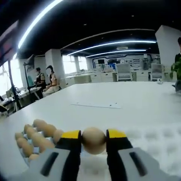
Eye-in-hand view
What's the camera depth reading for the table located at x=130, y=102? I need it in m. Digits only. 0.361
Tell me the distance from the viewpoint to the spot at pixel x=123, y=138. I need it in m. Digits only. 0.070
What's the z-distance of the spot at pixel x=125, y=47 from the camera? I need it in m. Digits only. 4.920
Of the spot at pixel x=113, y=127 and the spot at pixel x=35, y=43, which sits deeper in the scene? spot at pixel x=35, y=43
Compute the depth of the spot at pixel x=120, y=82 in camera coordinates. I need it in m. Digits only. 0.832
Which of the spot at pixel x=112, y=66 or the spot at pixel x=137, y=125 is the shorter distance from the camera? spot at pixel x=137, y=125
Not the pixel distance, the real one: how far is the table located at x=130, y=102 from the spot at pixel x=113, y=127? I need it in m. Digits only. 0.200
